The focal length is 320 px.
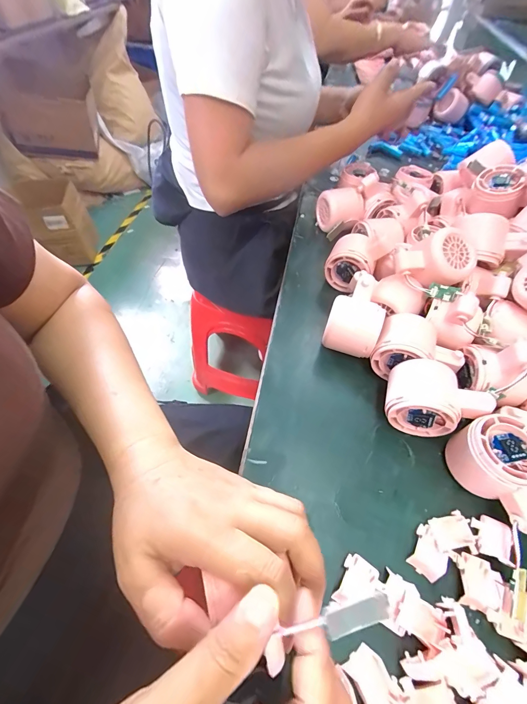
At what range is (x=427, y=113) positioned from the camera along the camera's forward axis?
29.50 inches

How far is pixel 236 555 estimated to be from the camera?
172 millimetres

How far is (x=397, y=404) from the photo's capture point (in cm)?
27.5

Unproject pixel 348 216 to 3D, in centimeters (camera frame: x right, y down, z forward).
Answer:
(12.2, -19.4, 45.3)

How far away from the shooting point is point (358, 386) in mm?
333

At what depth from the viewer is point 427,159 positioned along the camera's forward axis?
661 mm

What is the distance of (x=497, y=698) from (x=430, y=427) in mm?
170

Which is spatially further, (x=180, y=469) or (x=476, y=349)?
(x=476, y=349)

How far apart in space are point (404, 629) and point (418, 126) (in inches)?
38.08

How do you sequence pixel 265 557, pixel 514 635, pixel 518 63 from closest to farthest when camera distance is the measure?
pixel 265 557 < pixel 514 635 < pixel 518 63

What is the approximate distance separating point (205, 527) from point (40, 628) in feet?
0.679

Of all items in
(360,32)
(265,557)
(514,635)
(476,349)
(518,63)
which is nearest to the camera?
(265,557)

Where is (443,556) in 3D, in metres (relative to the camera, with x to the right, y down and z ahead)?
(0.135, 0.153, 0.236)

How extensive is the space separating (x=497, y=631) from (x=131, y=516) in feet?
0.844

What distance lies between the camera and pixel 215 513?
0.188 m

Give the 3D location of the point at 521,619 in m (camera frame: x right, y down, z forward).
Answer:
(0.177, 0.183, 0.216)

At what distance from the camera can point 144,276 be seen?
1.615 metres

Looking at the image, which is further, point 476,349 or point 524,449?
point 476,349

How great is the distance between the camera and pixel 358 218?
458 mm

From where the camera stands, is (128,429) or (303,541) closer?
(303,541)

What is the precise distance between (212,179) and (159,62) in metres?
0.204

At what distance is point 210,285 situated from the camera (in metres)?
0.699

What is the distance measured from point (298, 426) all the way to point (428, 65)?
2.898 ft
